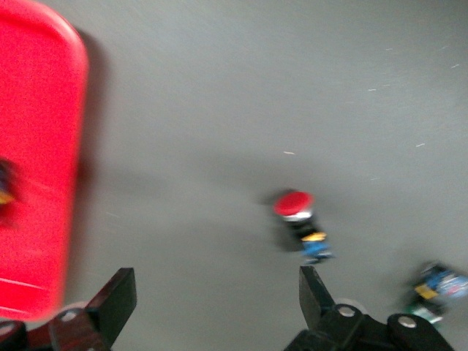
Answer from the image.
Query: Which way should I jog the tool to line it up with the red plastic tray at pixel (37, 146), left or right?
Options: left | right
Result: left
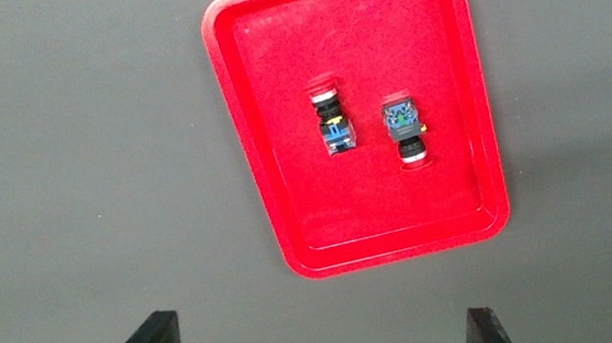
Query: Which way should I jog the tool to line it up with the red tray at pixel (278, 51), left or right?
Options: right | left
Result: left
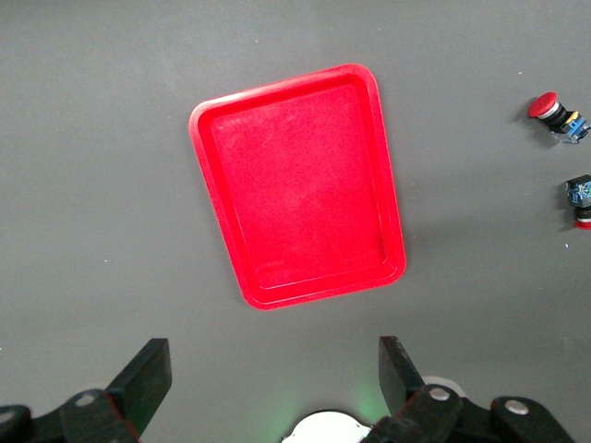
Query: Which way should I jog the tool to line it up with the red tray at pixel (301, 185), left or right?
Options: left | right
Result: right
